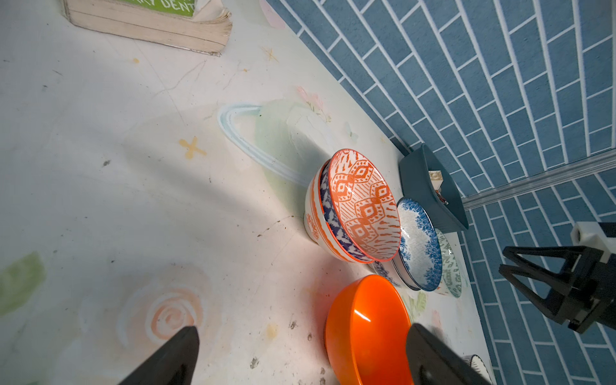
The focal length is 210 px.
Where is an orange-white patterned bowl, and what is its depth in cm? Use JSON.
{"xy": [362, 197], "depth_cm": 27.9}
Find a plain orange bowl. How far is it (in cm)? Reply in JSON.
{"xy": [369, 322], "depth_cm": 25.7}
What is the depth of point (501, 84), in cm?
48.6
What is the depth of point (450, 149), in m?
0.659
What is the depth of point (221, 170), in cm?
21.1
